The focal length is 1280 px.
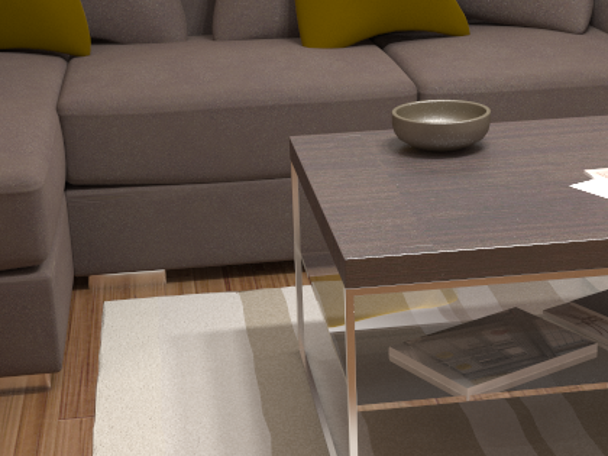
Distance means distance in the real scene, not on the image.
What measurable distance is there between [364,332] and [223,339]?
74 cm

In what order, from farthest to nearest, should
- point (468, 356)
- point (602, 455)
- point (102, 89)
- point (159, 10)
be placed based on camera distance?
point (159, 10), point (102, 89), point (602, 455), point (468, 356)

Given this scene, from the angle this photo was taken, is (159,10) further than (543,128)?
Yes

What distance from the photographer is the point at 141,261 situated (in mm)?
3642

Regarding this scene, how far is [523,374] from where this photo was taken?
2410 millimetres

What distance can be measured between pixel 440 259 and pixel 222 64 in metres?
1.66

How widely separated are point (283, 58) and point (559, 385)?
172 centimetres

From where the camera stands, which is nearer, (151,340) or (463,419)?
(463,419)

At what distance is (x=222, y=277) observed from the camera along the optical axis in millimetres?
3734

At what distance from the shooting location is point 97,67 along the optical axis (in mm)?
3867

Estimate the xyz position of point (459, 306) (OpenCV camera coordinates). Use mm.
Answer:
(335, 168, 2752)

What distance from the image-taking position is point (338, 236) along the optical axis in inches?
91.8

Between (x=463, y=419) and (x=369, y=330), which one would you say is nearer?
(x=369, y=330)

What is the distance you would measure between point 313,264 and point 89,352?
653 mm

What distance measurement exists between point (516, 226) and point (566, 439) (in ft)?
2.00

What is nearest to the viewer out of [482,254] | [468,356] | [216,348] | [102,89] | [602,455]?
[482,254]

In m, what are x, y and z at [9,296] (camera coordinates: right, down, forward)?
(-0.67, 0.16, 2.95)

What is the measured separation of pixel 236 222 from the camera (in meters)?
3.64

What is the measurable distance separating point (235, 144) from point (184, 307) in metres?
0.47

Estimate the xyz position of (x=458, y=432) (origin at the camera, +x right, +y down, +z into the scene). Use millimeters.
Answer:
(335, 443, 2767)

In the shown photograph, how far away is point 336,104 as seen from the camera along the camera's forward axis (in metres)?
3.56

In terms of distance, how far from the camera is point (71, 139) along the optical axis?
3.51 metres

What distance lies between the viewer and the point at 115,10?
423cm
